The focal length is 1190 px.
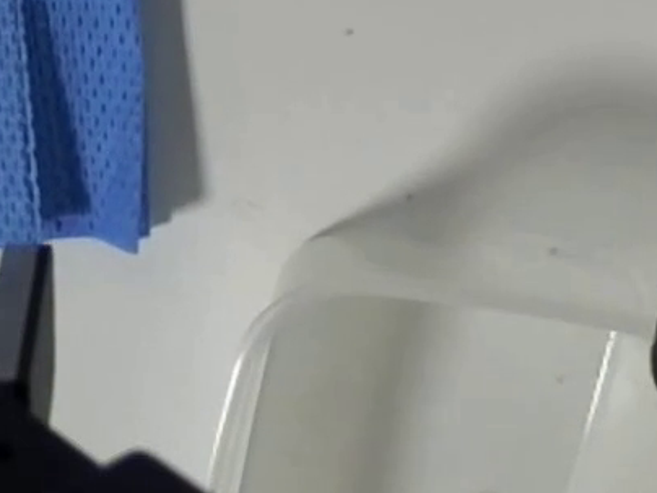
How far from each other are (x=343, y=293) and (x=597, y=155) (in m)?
0.069

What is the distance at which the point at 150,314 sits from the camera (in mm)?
303

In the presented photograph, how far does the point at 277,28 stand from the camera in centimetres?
27.5

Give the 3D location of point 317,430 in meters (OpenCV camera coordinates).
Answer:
(-0.004, 0.048, 0.321)

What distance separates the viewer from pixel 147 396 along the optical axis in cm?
31.3

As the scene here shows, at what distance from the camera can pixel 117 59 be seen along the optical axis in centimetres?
26.9

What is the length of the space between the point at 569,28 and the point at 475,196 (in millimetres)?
45

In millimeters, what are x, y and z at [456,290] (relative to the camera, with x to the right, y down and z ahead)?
(31, 11, 307)

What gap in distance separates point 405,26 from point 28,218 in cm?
10.0

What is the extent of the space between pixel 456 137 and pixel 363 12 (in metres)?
0.038

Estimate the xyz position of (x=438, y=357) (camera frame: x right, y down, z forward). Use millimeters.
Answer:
(27, 28, 314)

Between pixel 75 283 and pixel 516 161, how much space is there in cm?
11.2

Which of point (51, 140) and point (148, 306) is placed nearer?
point (51, 140)

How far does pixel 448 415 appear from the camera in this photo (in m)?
0.322

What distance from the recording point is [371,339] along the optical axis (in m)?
0.311

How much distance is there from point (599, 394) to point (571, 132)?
0.239ft

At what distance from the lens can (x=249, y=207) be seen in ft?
0.961

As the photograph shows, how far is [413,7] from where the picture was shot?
0.275 meters

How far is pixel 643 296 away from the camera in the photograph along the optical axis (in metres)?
0.311

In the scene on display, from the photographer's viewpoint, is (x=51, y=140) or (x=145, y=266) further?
(x=145, y=266)
